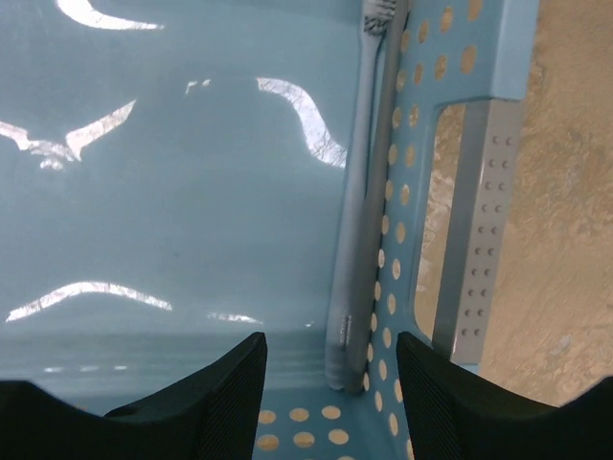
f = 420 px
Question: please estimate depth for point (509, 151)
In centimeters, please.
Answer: Approximately 11.2 centimeters.

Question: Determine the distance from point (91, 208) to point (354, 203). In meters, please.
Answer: Approximately 0.111 meters.

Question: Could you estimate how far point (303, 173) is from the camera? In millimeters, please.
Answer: Approximately 185 millimeters.

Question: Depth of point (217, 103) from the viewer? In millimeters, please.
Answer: Approximately 175 millimeters.

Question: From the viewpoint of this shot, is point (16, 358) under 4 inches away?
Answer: Nope.

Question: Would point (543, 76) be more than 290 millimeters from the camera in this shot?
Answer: Nope.

